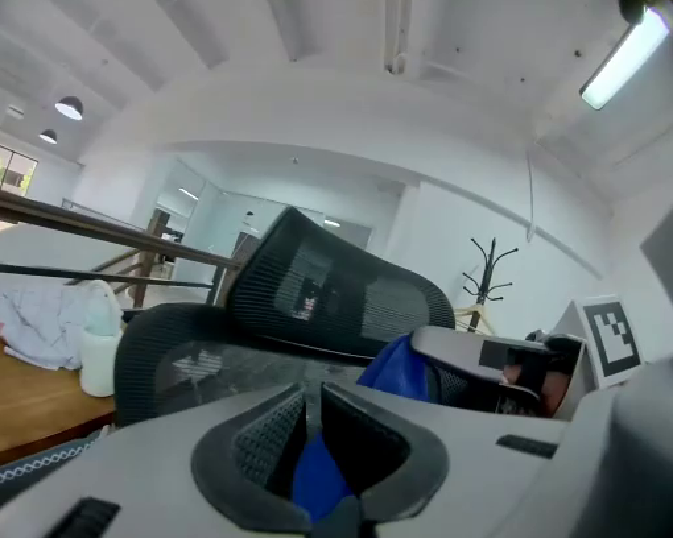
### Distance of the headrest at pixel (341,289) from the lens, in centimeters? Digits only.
26.0

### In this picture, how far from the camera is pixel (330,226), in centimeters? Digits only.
362.1

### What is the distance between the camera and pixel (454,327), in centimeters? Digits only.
31.0

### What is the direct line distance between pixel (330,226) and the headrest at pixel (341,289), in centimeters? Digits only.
346.0

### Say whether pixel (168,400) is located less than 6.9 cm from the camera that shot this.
nope

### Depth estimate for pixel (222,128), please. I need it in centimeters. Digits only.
176.1

